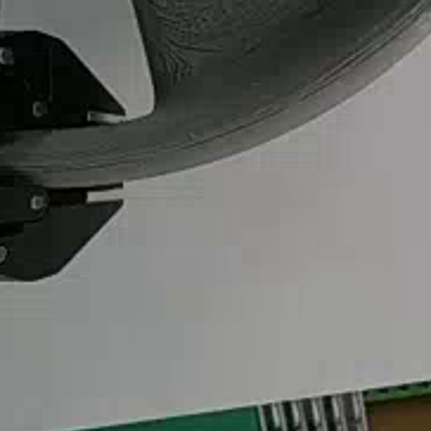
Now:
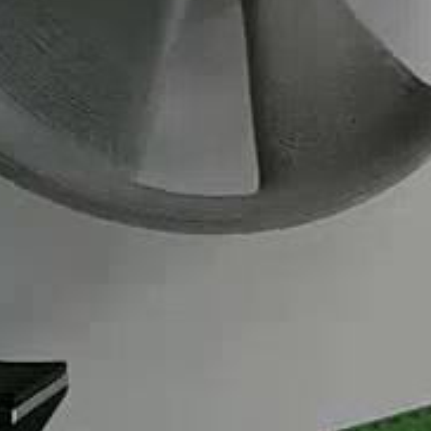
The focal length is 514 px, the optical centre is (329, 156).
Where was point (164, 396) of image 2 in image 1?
[95, 346]
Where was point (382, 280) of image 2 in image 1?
[343, 243]
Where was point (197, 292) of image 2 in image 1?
[129, 239]
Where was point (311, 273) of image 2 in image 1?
[259, 228]
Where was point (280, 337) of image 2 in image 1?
[221, 296]
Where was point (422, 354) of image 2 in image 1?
[387, 330]
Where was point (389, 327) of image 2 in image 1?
[348, 297]
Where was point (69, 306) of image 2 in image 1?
out of view
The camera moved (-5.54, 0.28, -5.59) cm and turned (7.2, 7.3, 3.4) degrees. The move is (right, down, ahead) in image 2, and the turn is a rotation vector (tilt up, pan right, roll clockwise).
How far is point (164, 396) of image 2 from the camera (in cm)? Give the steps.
Same point in image 1: (95, 346)
Lens distortion: small
With the camera's turn undone = (95, 346) rotated by (-7.2, -7.3, -3.4) degrees = (8, 459)
Parallax in x = 8 - 164 = -156 px
Pixels from centre = 8 - 329 = -321 px
Depth = (focal length * move right - pixels from centre * move ahead) / parallax = (514 * (-5.54) - (-321) * (-5.59)) / (-156) = (-2847.56 - 1794.39) / (-156) = -4641.95 / (-156) = 29.8 cm
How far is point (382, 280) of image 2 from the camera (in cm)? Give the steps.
Same point in image 1: (343, 243)
Lens distortion: small
With the camera's turn undone = (343, 243) rotated by (-7.2, -7.3, -3.4) degrees = (284, 313)
Parallax in x = 284 - 382 = -98 px
Pixels from centre = 284 - 329 = -45 px
Depth = (focal length * move right - pixels from centre * move ahead) / parallax = (514 * (-5.54) - (-45) * (-5.59)) / (-98) = (-2847.56 - 251.55) / (-98) = -3099.11 / (-98) = 31.6 cm
